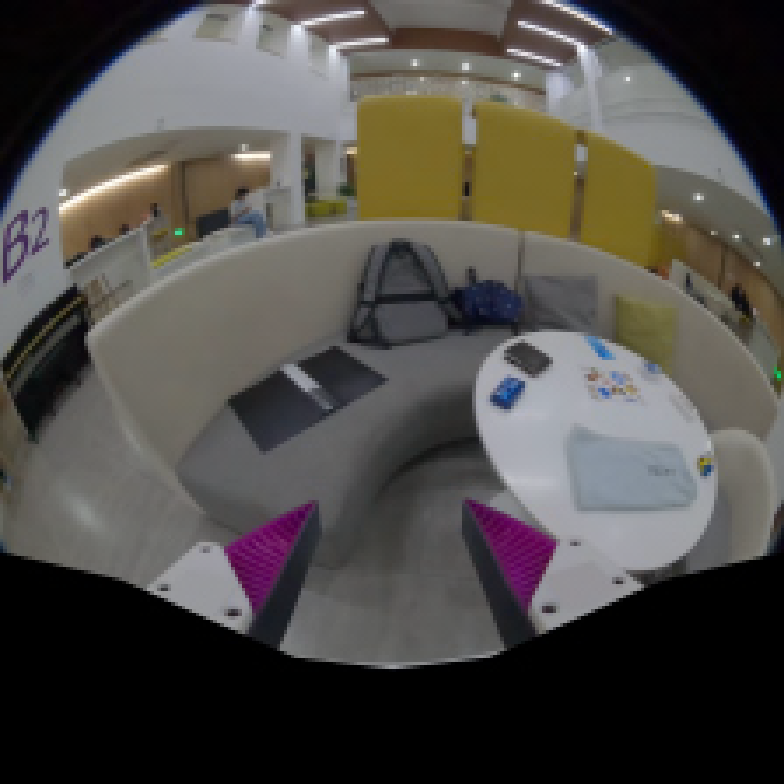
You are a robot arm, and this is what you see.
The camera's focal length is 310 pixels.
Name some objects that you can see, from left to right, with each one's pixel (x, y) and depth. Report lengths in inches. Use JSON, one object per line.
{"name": "curved beige sofa", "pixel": [169, 358], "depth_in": 28.5}
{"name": "black folder", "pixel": [274, 411], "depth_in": 37.2}
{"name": "gray cushion", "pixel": [348, 456], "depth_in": 33.0}
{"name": "gray backpack", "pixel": [404, 295], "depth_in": 50.1}
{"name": "yellow partition panel", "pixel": [411, 148], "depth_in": 46.7}
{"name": "dark blue bag", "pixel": [491, 302], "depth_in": 53.0}
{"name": "blue box", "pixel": [509, 390], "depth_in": 25.9}
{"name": "yellow partition panel", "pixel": [523, 169], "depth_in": 45.3}
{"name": "black wallet", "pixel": [523, 355], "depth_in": 30.4}
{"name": "gray cushion", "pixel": [551, 302], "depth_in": 51.1}
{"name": "sticker sheet", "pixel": [607, 386], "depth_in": 27.6}

